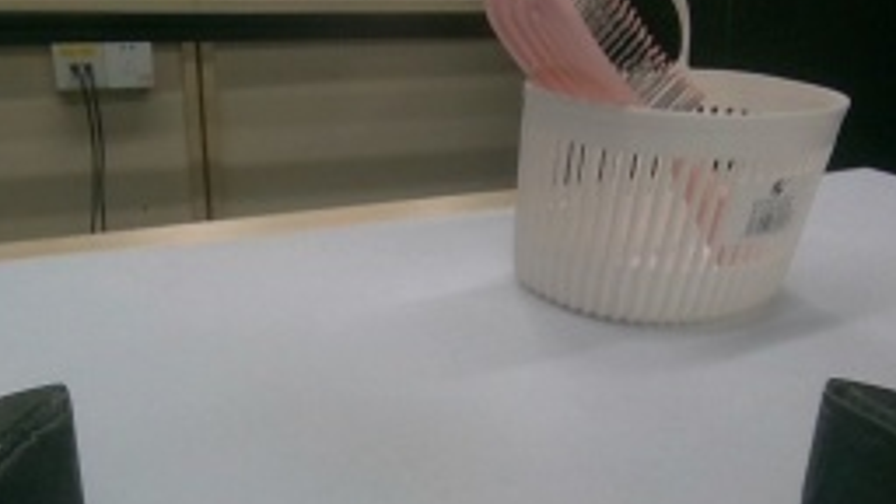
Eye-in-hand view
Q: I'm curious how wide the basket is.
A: 0.132 meters.
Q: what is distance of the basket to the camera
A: 0.327 meters.
